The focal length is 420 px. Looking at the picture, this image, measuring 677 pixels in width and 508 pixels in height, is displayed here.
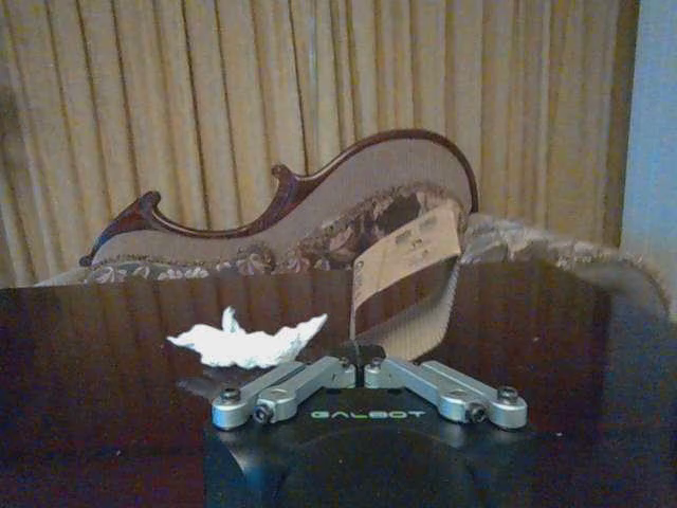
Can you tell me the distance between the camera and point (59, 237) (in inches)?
90.62

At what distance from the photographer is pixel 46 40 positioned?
2085 millimetres

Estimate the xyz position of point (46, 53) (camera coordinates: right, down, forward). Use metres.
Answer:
(-1.468, -1.040, 2.098)

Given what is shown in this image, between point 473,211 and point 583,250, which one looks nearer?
point 583,250

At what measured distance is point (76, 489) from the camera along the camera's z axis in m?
0.205

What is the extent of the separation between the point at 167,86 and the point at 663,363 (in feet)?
7.672

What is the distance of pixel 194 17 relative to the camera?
2.057 metres

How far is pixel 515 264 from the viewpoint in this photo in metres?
0.566

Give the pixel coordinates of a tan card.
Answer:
[407, 261]

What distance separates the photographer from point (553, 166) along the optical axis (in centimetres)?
221.1

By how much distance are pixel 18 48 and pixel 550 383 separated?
2.771m

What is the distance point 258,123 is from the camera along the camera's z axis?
2.166m

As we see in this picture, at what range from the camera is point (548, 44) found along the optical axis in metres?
2.090

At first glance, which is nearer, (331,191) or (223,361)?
(223,361)

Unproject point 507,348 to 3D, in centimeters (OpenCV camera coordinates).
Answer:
(14.1, 7.5, 33.4)

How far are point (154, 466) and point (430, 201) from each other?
4.425ft

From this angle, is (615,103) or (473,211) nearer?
(473,211)

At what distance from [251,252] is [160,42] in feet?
4.301
